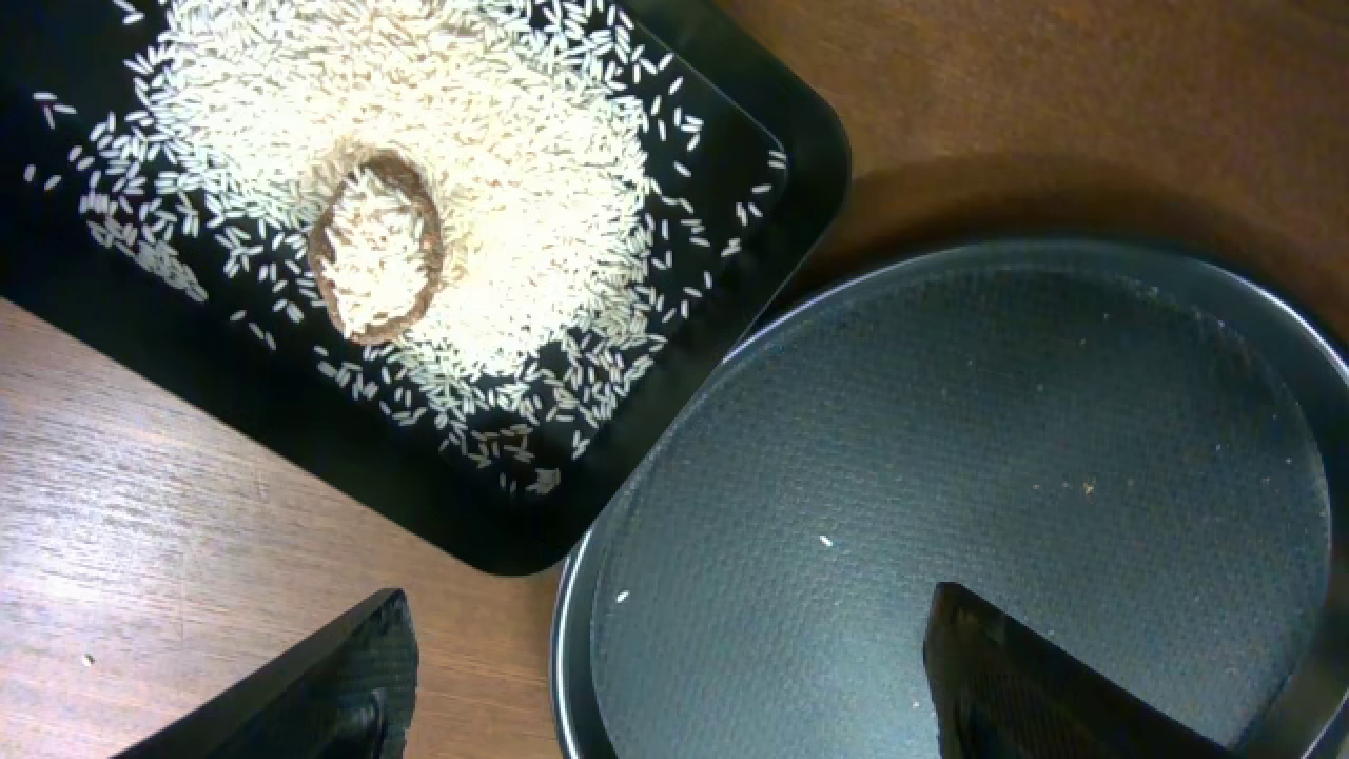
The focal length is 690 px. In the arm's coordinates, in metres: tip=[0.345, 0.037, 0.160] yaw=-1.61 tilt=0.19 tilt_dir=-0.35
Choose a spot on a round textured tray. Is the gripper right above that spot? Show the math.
Round textured tray: at (970, 485)
Where the gripper would land: (651, 352)
Gap right in the picture ≈ 0.127 m
Gap up in the picture ≈ -0.056 m
Picture right, in the arm's axes = (cos(yaw), sin(yaw)) = (cos(-1.61), sin(-1.61)) = (-0.039, -0.999)
Picture up, in the arm's axes = (-sin(yaw), cos(yaw)) = (0.999, -0.039)
Move = gap right × picture right + gap up × picture up = 0.127 × (-0.039, -0.999) + (-0.056) × (0.999, -0.039) = (-0.061, -0.125) m
Target = tip + move = (0.345, 0.037) + (-0.061, -0.125) = (0.284, -0.088) m
Distance to move = √((-0.061)² + (-0.125)²) = 0.139 m
Lined up (within 0.02 m)? 0.139 ≥ 0.02, so no
